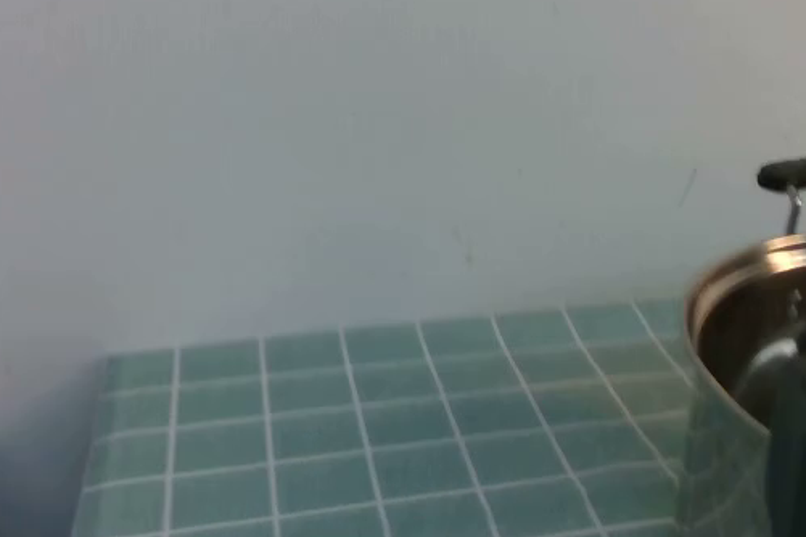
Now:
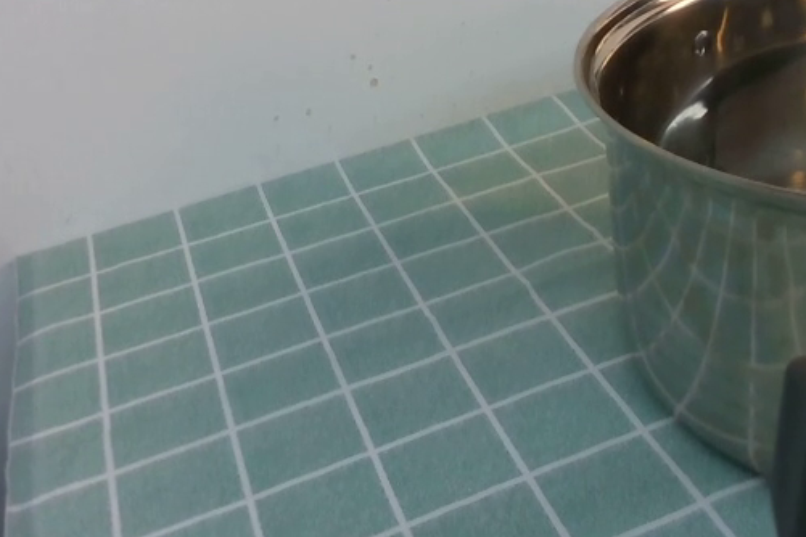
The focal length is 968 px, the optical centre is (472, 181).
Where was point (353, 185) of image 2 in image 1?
[428, 349]
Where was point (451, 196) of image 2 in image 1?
[520, 382]
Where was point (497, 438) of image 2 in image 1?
out of view
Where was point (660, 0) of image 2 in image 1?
[768, 260]
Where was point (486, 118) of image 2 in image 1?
[565, 311]
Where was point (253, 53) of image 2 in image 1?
[368, 209]
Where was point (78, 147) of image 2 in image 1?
[192, 261]
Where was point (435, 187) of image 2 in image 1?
[506, 368]
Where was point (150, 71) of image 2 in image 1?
[274, 207]
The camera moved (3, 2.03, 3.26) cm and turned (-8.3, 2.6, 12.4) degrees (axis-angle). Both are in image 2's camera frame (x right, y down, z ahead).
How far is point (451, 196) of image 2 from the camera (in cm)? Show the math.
Same point in image 1: (520, 382)
Lens distortion: small
Corrected for the turn = (520, 382) rotated by (8.3, -2.6, -12.4) degrees = (502, 230)
Shift in x = 502 - 451 = 51 px
Pixels from centre = 502 - 472 = 30 px
Depth = (focal length * move right - pixels from centre * move ahead) / shift = (968 * 3 - 30 * 3.26) / 51 = (2904 - 97.8) / 51 = 2806.2 / 51 = 55.0 cm
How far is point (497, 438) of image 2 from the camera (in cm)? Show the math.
Same point in image 1: out of view, so can't triangulate
Depth: about 37.9 cm
